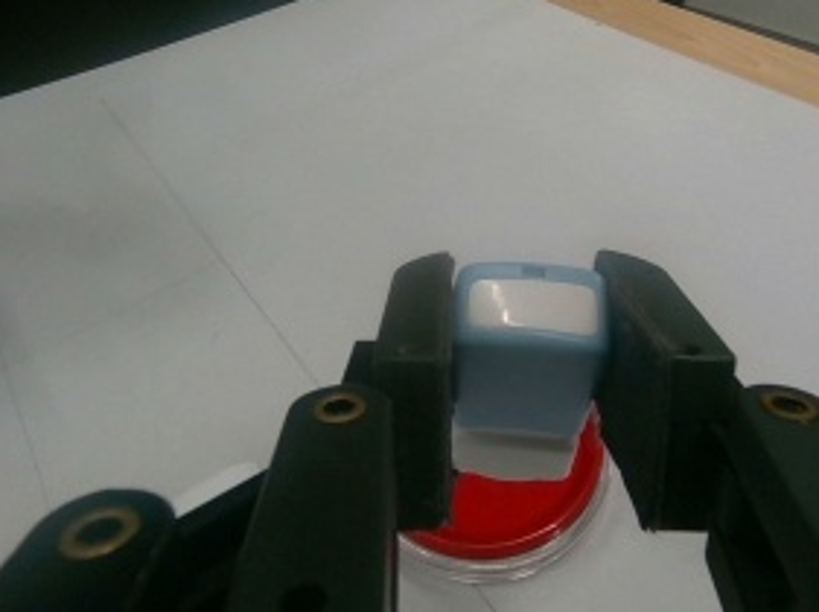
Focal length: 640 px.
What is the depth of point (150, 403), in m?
0.232
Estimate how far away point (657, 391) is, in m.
0.073
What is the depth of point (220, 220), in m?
0.306
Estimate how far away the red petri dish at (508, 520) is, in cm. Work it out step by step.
Real size ≈ 5.7 cm
Opposite edges: (425, 557), (607, 478)
Size in the image = sqrt((607 - 425)^2 + (557 - 478)^2) = 198 px
Depth = focal length * real size / size in the image = 640 * 5.7 / 198 = 18.4 cm
